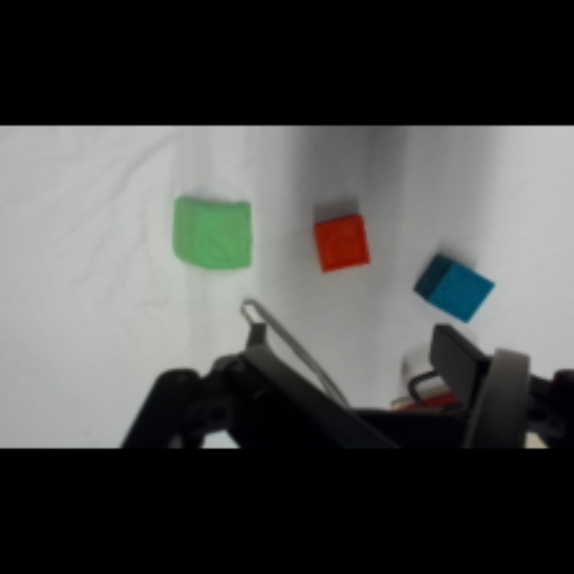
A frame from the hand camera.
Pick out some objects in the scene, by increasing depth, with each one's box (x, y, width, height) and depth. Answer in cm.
1. red cube: [315, 215, 54, 57], 36.1 cm
2. blue cube: [415, 256, 80, 67], 36.5 cm
3. green block: [174, 197, 80, 72], 37.1 cm

